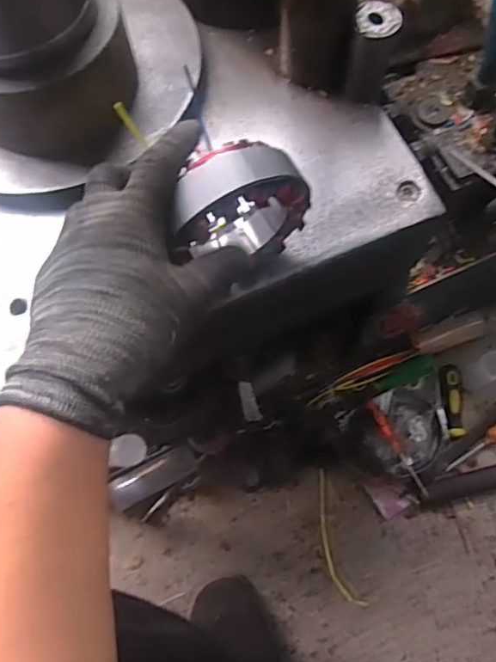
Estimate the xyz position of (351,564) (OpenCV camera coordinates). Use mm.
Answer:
(143, 321, 757)

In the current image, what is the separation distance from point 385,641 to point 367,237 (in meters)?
0.575

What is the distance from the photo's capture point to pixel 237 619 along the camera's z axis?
0.703 meters

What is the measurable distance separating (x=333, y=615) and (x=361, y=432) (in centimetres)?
24.4

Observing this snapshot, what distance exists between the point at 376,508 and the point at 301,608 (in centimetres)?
16.6

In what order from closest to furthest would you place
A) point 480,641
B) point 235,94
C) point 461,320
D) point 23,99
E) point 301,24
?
1. point 23,99
2. point 301,24
3. point 235,94
4. point 480,641
5. point 461,320

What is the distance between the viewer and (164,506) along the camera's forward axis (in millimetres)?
788

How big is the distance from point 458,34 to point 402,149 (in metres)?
0.269

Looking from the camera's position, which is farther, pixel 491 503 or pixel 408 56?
pixel 491 503

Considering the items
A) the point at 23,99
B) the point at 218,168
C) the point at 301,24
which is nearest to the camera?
the point at 218,168

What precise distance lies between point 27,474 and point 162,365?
0.271 ft

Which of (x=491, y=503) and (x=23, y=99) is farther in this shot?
(x=491, y=503)

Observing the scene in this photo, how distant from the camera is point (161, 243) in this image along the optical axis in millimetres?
317

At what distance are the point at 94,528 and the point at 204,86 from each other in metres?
0.374

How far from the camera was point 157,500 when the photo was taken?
0.790 meters

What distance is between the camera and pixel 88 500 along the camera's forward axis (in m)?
0.281

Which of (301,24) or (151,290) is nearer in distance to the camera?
(151,290)

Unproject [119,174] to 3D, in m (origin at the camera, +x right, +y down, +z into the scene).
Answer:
(-0.078, -0.096, 0.340)

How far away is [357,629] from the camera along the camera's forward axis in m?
0.734

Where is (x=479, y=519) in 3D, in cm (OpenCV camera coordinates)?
(33.0, 26.8, 77.1)

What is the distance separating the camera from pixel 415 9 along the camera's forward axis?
1.904 ft

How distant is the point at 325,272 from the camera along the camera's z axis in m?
0.591

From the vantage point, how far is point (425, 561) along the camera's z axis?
75.5 centimetres
